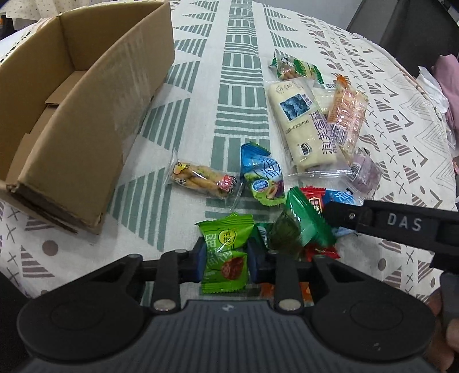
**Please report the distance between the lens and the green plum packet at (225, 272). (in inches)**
Depth: 5.2in.

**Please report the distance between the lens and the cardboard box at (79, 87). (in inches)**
Depth: 3.0in.

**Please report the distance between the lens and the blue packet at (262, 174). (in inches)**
Depth: 5.9in.

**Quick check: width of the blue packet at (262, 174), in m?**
I'd put it at 0.031m.

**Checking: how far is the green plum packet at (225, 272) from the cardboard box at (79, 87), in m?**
0.137m or so.

